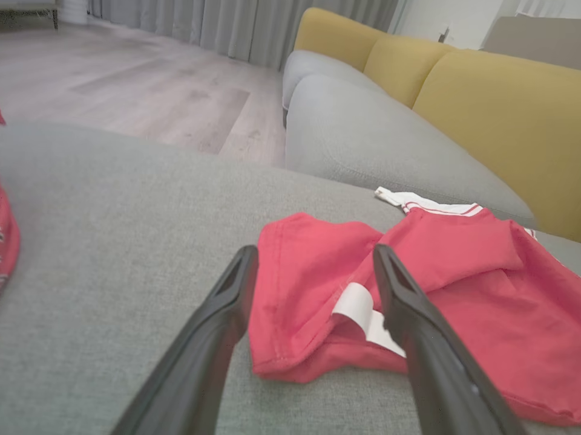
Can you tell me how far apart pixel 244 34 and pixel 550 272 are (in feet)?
11.838

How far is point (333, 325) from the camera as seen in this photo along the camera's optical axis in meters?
0.161

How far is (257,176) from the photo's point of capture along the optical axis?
344mm

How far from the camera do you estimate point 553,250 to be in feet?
1.276

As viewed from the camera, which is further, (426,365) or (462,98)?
(462,98)

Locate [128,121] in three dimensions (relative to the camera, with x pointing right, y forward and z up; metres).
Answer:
(-0.657, 1.256, 0.391)

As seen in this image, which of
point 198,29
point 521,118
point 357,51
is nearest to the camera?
point 521,118

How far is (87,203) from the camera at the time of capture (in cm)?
23.0

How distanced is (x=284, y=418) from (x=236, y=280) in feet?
0.303

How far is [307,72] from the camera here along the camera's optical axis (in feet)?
5.049

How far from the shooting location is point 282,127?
68.75 inches

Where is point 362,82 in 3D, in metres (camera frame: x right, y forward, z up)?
(0.392, 1.617, 0.738)

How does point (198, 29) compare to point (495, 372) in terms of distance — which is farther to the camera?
point (198, 29)

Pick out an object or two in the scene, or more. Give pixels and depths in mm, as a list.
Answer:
- yellow backrest (561, 133): 686 mm

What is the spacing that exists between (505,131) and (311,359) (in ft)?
3.386

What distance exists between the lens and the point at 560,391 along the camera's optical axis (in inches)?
6.74

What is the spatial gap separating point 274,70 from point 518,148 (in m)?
3.034

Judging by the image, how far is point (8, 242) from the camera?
0.172 meters
